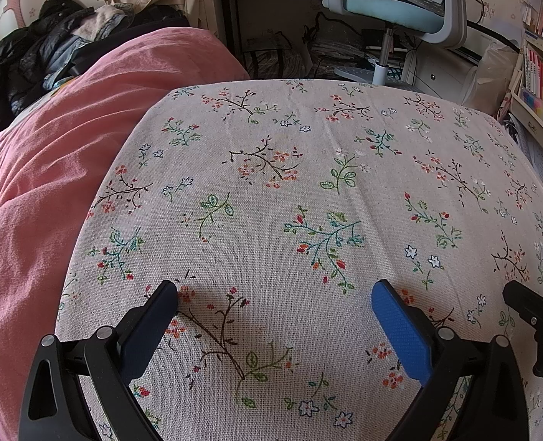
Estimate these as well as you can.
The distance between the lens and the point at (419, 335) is six centimetres.
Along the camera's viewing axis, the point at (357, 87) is twenty-two centimetres out.
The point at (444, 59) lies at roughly fifty-six centimetres from the camera.
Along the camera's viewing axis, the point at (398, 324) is eight centimetres out.
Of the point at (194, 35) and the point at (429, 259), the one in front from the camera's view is the point at (429, 259).
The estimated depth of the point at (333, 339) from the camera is ten centimetres.
